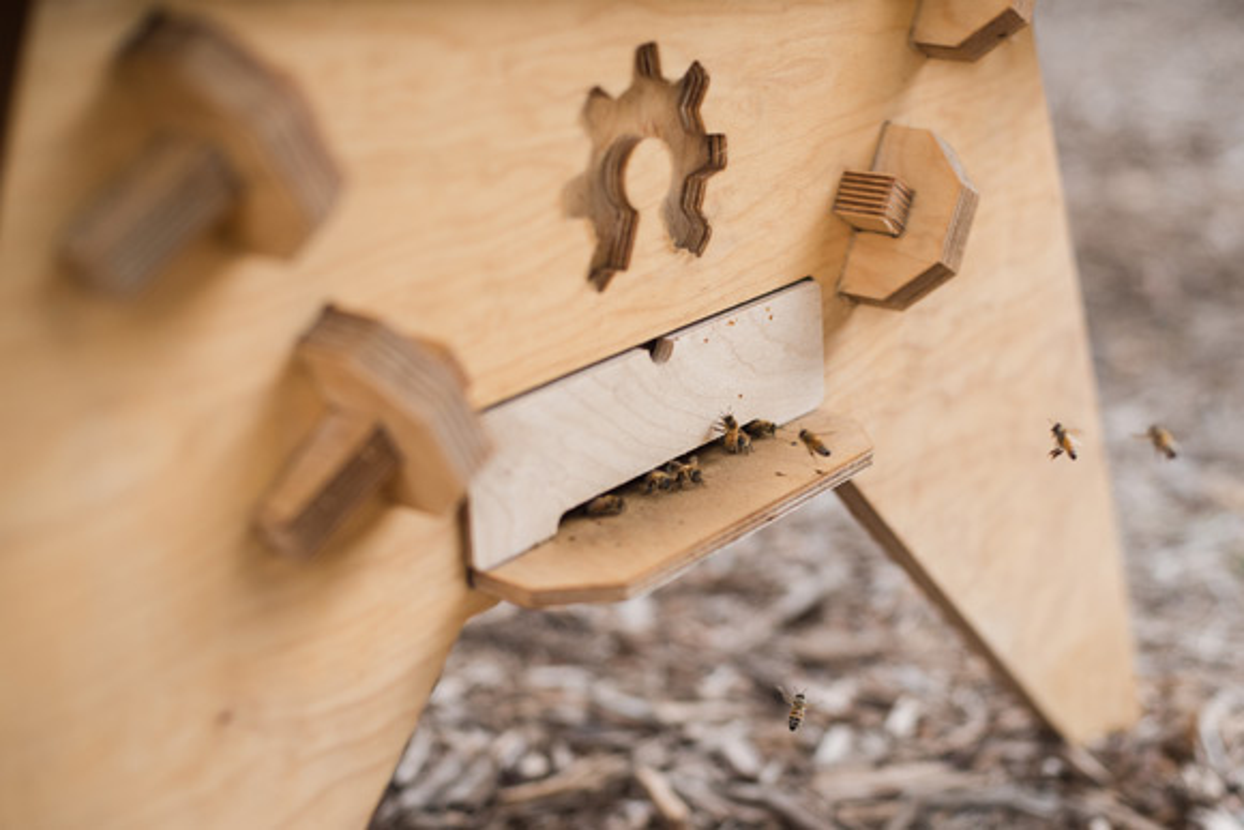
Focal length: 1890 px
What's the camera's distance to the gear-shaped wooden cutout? 62.0 centimeters
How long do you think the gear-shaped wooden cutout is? 8.5 centimeters
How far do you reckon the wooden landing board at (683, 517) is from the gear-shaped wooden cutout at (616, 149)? 12.9 centimeters
